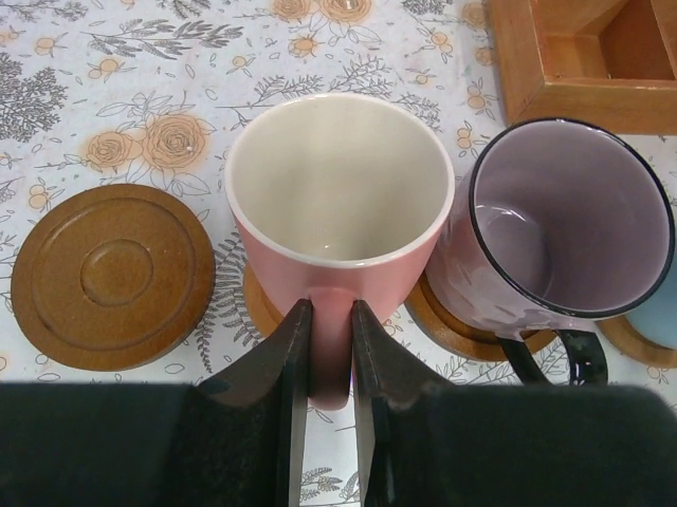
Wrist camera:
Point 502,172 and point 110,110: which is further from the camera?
Of point 502,172 and point 110,110, the more remote from the camera is point 110,110.
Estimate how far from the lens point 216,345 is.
The depth of point 216,345 is 233 mm.
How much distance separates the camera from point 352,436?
The depth of point 352,436 is 224 mm.
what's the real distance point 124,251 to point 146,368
The Euclidean distance from point 124,251 to point 146,368 measures 68 mm.
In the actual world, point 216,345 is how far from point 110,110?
The vector from point 216,345 to point 110,110 has a length of 174 mm.
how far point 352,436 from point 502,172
The direct distance between point 352,436 and point 502,172 works out to 162 mm.
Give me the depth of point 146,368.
Relative to the camera, point 146,368 sits at a depth of 226 mm.
